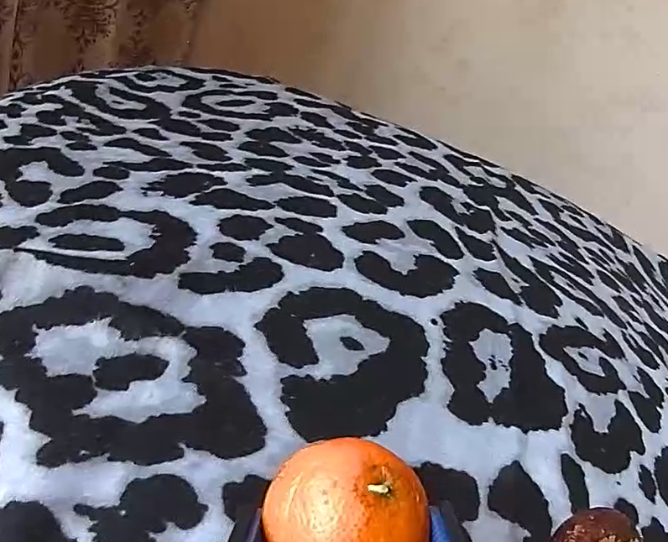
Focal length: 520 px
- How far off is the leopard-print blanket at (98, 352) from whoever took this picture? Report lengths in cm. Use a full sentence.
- The leopard-print blanket at (98, 352) has a depth from the camera of 16 cm.
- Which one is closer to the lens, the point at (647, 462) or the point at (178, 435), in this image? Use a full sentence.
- Measured from the camera, the closer of the point at (647, 462) and the point at (178, 435) is the point at (178, 435).
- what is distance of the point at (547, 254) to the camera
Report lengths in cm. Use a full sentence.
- The point at (547, 254) has a depth from the camera of 35 cm.
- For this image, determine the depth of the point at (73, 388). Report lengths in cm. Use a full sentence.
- The point at (73, 388) appears at a camera distance of 15 cm.
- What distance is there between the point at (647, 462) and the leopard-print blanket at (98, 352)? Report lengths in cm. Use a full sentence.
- Taking depth into account, the point at (647, 462) and the leopard-print blanket at (98, 352) are 25 cm apart.
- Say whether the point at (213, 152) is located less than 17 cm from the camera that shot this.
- No
